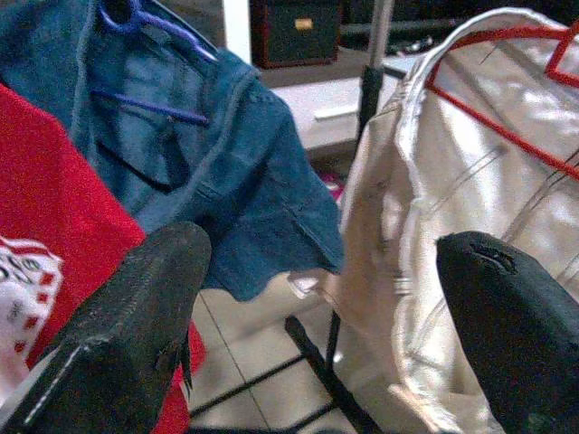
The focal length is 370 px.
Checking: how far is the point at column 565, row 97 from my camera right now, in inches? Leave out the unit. 11.7
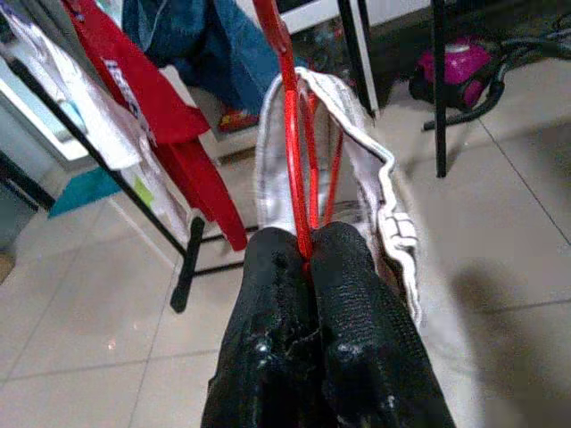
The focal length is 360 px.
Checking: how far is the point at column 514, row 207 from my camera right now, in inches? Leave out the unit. 35.1
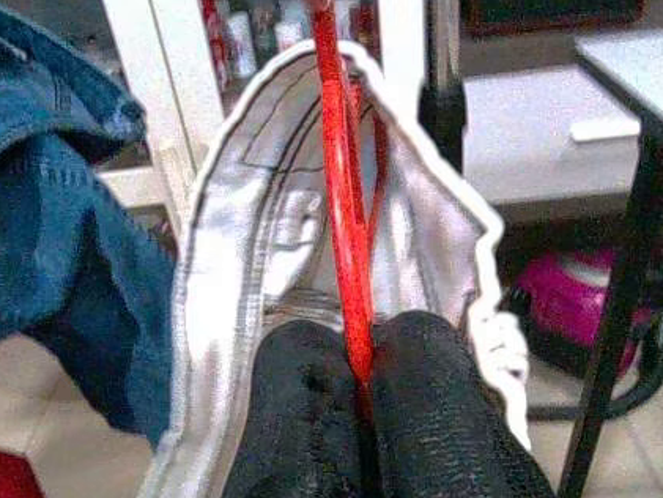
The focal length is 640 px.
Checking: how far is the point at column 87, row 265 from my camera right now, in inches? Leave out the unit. 16.0
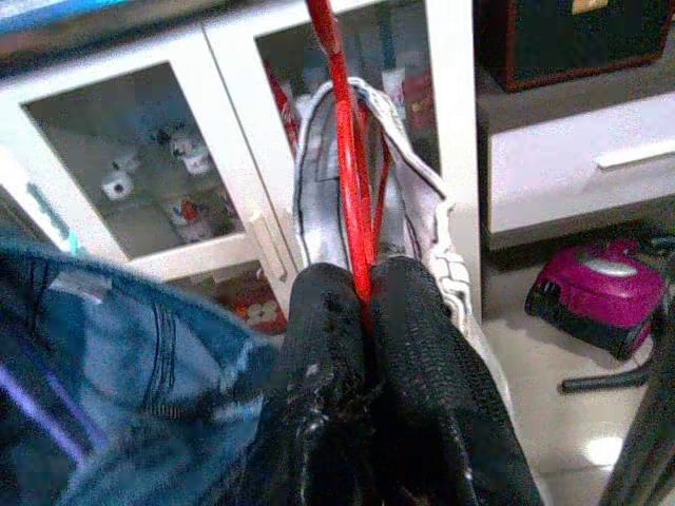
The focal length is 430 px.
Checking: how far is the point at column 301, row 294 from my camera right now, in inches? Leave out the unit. 3.3
